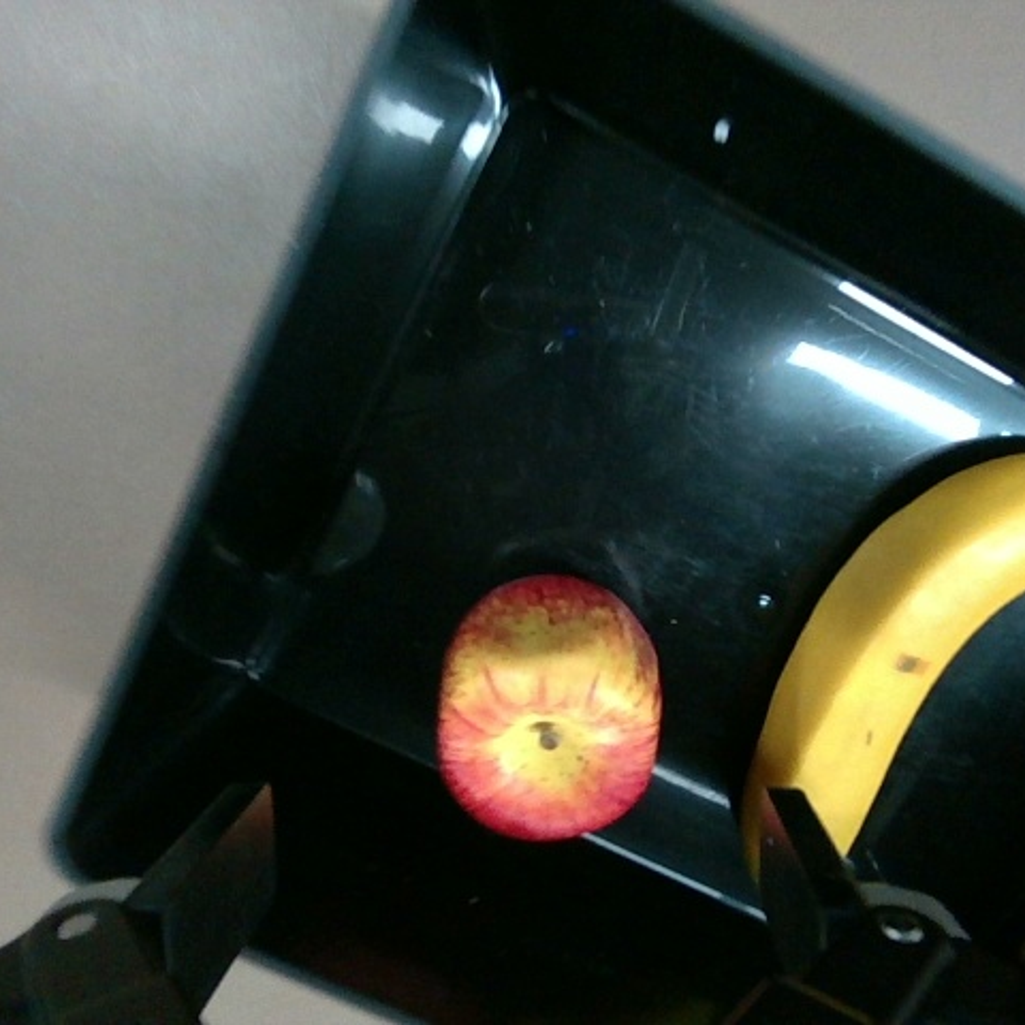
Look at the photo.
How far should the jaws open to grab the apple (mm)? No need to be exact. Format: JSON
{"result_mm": 61}
